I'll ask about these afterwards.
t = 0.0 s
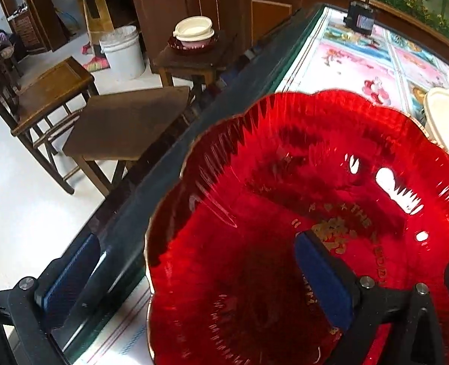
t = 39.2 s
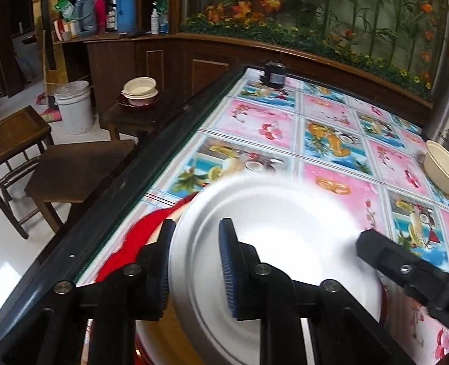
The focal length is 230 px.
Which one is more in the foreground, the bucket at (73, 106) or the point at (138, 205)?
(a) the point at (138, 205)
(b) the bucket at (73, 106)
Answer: a
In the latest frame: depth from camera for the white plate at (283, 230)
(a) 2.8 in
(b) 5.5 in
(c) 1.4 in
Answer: b
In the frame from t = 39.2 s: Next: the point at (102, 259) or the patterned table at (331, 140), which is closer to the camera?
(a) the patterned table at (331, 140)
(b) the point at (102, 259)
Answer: b
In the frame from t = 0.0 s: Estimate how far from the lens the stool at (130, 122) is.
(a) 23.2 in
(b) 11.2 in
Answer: a
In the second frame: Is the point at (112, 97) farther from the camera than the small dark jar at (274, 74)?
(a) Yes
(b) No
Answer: a
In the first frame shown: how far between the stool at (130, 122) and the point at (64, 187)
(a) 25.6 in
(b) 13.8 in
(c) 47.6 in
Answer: a
